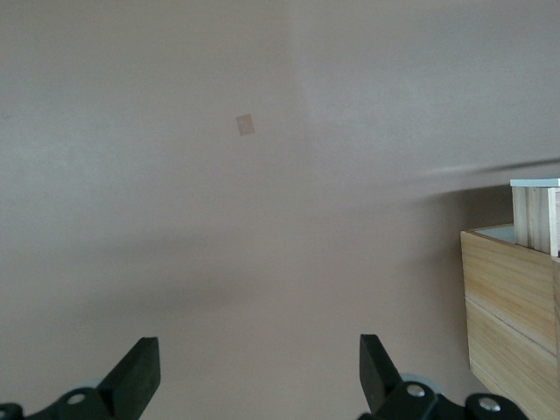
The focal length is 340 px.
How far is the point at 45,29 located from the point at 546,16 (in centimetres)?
76.8

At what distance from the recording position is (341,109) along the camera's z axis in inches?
21.09

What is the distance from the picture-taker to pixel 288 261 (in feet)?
1.857

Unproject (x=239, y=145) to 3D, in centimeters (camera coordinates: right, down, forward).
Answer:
(-6.9, -10.8, 54.0)

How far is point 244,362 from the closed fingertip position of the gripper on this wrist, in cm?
47.1

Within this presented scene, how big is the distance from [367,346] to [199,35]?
529mm

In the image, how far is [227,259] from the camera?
1.850 ft

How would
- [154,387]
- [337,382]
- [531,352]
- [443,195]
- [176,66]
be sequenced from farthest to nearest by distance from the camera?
[337,382]
[443,195]
[176,66]
[531,352]
[154,387]

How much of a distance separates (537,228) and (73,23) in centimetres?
70.6

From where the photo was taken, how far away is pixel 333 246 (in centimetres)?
56.4

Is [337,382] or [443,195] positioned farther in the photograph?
[337,382]

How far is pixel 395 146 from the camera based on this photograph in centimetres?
54.5

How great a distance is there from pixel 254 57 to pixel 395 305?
1.536 feet

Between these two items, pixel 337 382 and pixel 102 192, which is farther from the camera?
pixel 337 382

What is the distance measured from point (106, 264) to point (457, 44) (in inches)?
26.26

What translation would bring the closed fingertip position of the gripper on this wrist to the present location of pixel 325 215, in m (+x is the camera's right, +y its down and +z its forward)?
(0.081, -0.059, 0.393)

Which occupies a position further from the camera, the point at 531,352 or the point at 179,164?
the point at 179,164

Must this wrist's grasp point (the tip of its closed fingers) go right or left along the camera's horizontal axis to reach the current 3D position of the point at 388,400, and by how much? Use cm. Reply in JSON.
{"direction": "right", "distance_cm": 4.2}

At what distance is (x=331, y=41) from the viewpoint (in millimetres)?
522

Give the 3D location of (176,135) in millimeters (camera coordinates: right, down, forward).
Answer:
(-169, -125, 536)

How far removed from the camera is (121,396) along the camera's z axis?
116mm

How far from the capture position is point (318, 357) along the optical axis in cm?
58.9

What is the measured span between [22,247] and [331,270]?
1.686ft

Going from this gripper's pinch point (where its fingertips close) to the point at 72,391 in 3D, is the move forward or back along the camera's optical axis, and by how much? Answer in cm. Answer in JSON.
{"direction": "back", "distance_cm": 5.8}

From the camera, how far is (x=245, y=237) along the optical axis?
560 mm

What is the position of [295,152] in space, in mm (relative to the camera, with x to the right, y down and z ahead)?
(20, -98, 543)

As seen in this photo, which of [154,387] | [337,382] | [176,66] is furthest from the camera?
[337,382]
